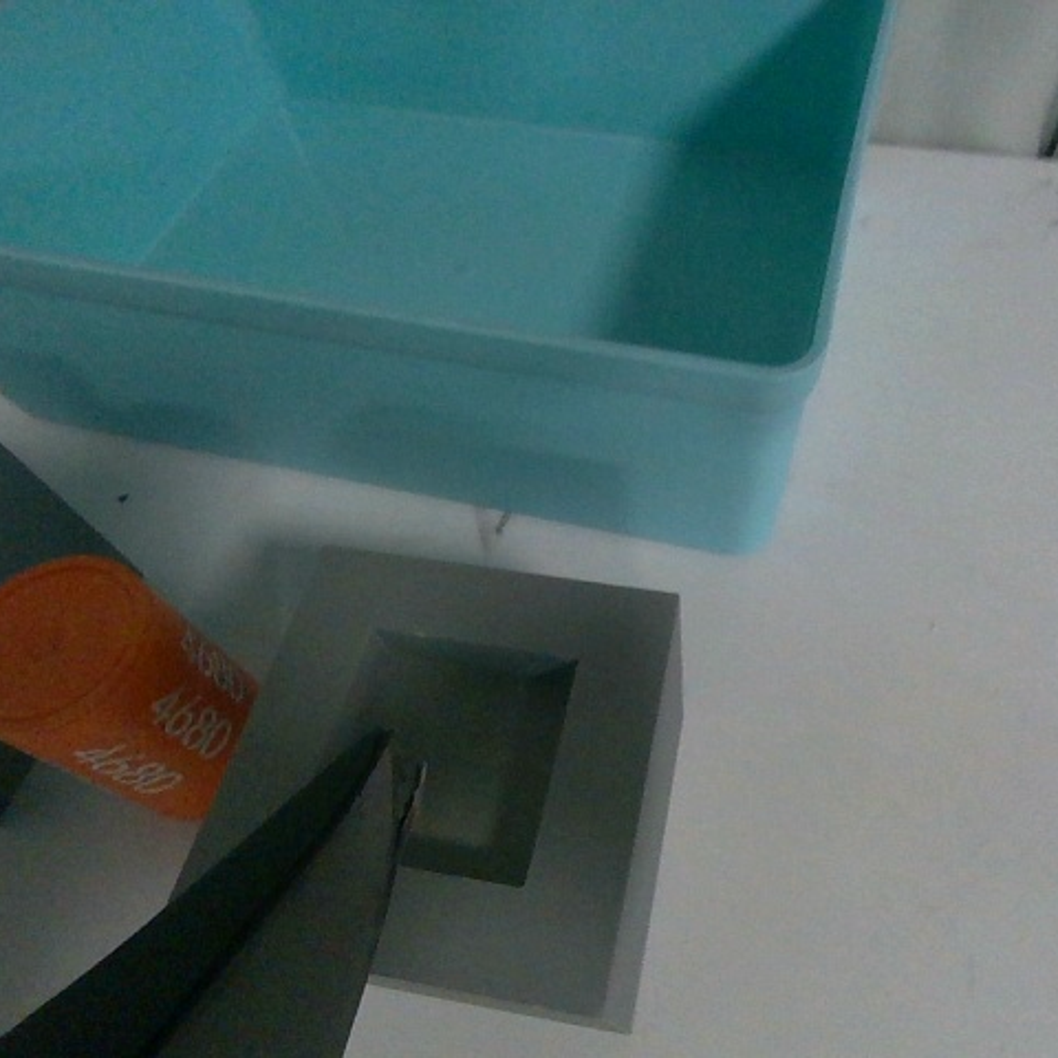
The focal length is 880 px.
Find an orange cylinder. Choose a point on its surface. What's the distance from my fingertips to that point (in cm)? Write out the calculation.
Where the fingertips would meet: at (720, 736), depth ≈ 10.0 cm
Orange cylinder: at (73, 666), depth ≈ 19.8 cm
Ahead = object depth - fingertip depth = 19.8 - 10.0 = 9.8 cm
Right of the fingertips ≈ -13.9 cm
Down from the fingertips ≈ 0.7 cm
Distance = sqrt(ahead^2 + right^2 + down^2) = sqrt(9.8^2 + (-13.9)^2 + 0.7^2) = 17.0 cm
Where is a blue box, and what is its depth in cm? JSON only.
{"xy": [497, 254], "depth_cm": 38.7}
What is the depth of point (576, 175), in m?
0.412
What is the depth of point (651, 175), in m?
0.409
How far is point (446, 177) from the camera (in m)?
0.418
